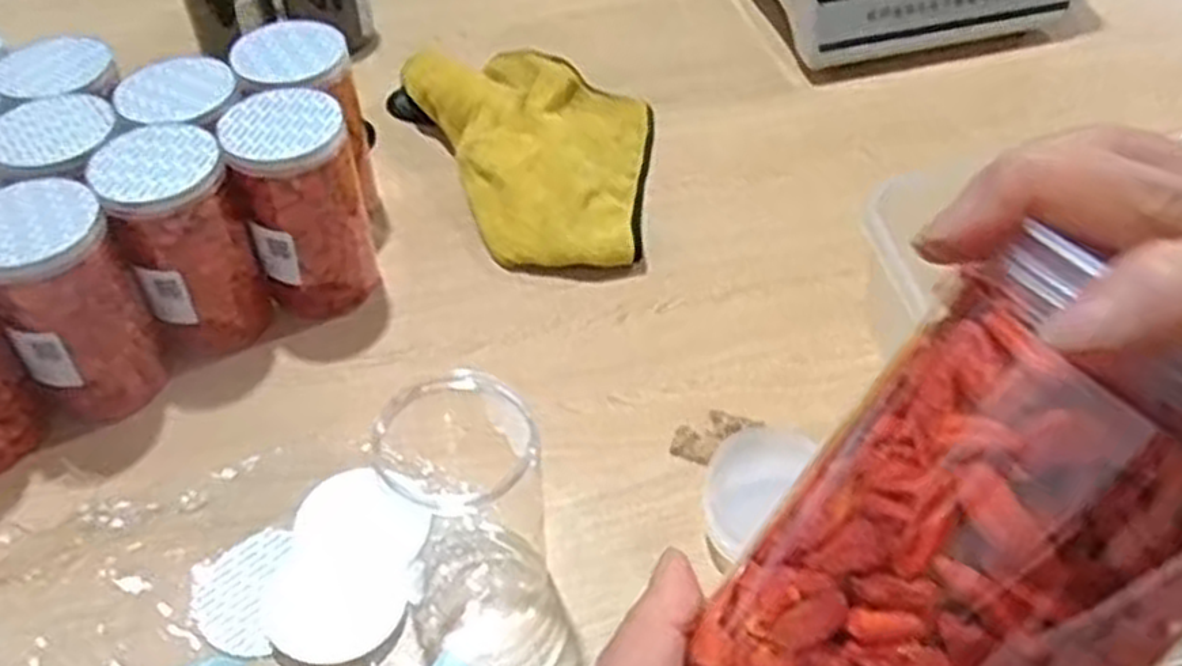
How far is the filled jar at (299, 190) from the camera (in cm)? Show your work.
Edges: (268, 89), (343, 313)
True size: about 17.3 cm
Size in the image = sqrt((343 - 268)^2 + (313 - 89)^2) = 236 px
Focal length: about 1030 px
Depth = focal length * true size / size in the image = 1030 * 17.3 / 236 = 75.5 cm
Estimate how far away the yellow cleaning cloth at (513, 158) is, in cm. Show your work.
Edges: (415, 106), (650, 106)
True size: about 20.4 cm
Size in the image = 650 - 415 = 235 px
Depth = focal length * true size / size in the image = 1030 * 20.4 / 235 = 89.4 cm
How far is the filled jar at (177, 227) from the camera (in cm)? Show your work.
Edges: (134, 129), (242, 348)
True size: about 17.2 cm
Size in the image = sqrt((242 - 134)^2 + (348 - 129)^2) = 244 px
Depth = focal length * true size / size in the image = 1030 * 17.2 / 244 = 72.6 cm
